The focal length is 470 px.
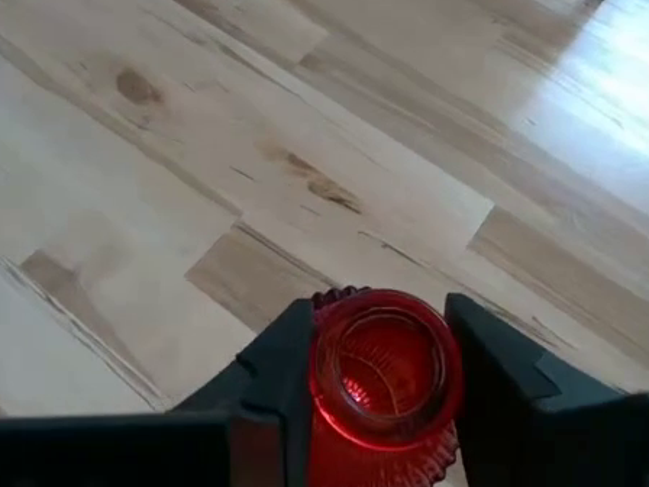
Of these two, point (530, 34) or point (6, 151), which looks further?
point (530, 34)

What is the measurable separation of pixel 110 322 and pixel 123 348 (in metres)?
0.014

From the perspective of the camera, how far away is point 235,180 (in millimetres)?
250

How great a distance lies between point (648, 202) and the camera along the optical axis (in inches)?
10.33

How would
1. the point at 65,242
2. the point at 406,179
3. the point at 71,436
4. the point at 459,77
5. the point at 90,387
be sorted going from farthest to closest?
1. the point at 459,77
2. the point at 406,179
3. the point at 65,242
4. the point at 90,387
5. the point at 71,436

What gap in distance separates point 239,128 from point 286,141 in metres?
0.027

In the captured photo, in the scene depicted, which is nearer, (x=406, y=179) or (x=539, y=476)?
(x=539, y=476)

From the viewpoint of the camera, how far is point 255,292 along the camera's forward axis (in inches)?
8.90

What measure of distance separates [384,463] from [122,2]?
317 mm

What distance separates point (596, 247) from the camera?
248 millimetres

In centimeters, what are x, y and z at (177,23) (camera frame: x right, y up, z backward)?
(-9.2, 13.7, -29.2)

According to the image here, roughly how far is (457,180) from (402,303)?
182 millimetres

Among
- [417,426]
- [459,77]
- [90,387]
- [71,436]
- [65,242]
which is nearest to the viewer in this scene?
[71,436]

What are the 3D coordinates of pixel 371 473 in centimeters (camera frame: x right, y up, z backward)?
(0.9, -4.4, -8.9)

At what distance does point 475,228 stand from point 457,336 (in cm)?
16.9

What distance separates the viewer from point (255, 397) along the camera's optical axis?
0.064 metres

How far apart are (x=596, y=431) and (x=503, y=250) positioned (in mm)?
205

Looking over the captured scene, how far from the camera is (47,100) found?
0.860ft

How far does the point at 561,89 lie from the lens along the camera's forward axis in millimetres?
292

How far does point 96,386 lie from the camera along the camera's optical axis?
20.4 centimetres

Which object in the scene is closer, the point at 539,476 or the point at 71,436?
the point at 71,436

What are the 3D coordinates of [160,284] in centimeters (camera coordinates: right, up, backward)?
(-7.8, -1.9, -22.4)

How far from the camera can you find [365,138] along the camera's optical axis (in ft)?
0.875
